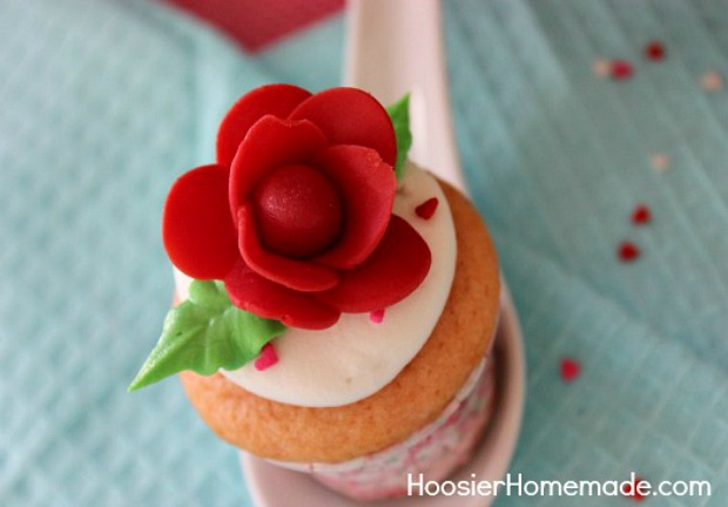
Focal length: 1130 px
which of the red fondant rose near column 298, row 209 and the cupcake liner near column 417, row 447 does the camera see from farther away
the cupcake liner
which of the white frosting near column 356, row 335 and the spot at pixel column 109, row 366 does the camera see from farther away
the spot at pixel column 109, row 366
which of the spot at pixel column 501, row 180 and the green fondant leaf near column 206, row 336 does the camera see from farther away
the spot at pixel column 501, row 180
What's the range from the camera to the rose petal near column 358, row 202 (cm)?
Depth: 14.9 cm.
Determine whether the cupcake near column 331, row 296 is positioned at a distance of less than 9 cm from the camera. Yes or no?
no
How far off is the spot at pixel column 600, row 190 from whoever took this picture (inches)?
Somewhere near 8.9 in.
